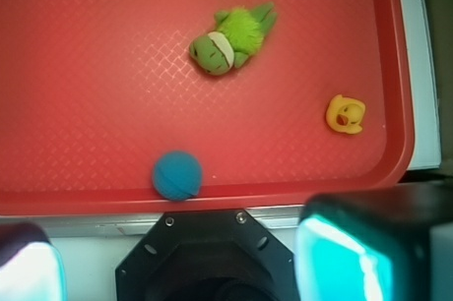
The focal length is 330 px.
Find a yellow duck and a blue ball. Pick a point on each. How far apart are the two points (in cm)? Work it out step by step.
Yellow duck: at (345, 114), depth ≈ 27.5 cm
Blue ball: at (178, 174), depth ≈ 25.5 cm
Offset in the image plane ≈ 15.0 cm
Depth offset = 27.5 - 25.5 = 2.0 cm
Straight-line distance = sqrt(offset in the image plane^2 + depth offset^2) = sqrt(15.0^2 + 2.0^2) = 15.1 cm
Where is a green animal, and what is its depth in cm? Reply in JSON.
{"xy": [232, 40], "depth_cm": 26.7}
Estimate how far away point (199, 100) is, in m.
0.28
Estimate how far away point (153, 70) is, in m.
0.29
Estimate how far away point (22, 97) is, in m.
0.28
